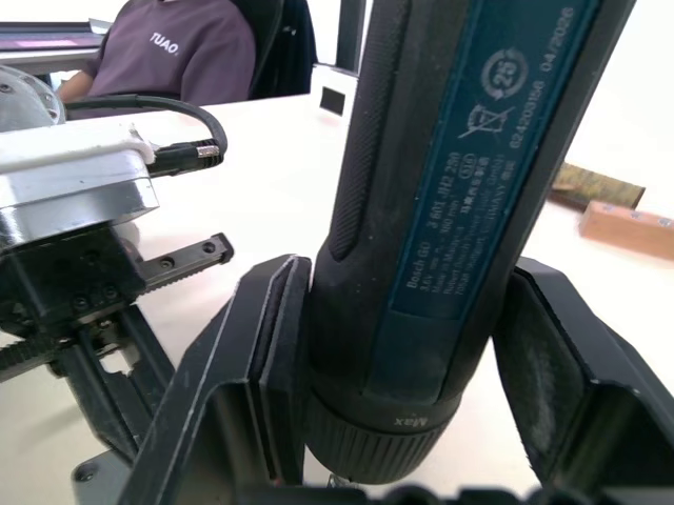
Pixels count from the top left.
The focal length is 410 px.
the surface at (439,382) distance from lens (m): 0.08
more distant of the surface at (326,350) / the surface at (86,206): surface at (86,206)
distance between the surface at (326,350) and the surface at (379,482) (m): 0.04
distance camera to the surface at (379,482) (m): 0.10
